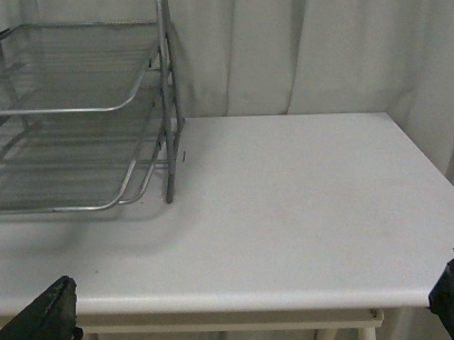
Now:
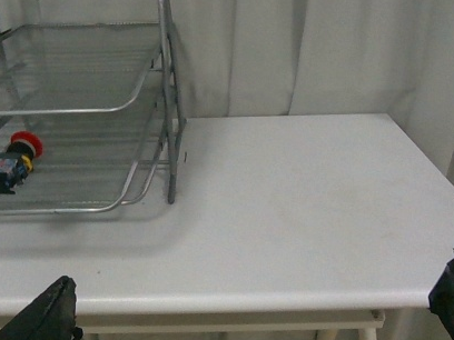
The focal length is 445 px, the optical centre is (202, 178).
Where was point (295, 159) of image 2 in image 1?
[294, 158]
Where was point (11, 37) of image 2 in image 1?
[9, 36]
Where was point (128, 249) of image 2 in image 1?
[126, 248]
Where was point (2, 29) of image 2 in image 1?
[0, 29]
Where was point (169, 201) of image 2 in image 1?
[168, 200]
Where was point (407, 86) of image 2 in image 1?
[406, 85]
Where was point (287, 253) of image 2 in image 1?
[286, 253]
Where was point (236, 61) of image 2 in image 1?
[235, 60]
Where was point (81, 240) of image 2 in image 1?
[80, 240]
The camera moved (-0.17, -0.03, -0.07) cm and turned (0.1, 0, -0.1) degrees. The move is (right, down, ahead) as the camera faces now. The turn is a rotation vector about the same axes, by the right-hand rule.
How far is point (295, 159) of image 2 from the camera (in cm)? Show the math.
Match in image 1: (294, 158)
Lens distortion: small
Corrected for the turn = (294, 158) rotated by (-0.1, 0, 0.1) degrees = (294, 159)
Parallax in x = 294 − 295 = -1 px, too small to triangulate
Depth by eye ≈ 67.1 cm
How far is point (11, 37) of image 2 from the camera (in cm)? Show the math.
Match in image 1: (9, 36)
Lens distortion: small
Corrected for the turn = (9, 36) rotated by (-0.1, 0, 0.1) degrees = (9, 37)
Parallax in x = 9 − 11 = -2 px, too small to triangulate
Depth by eye ≈ 67.5 cm
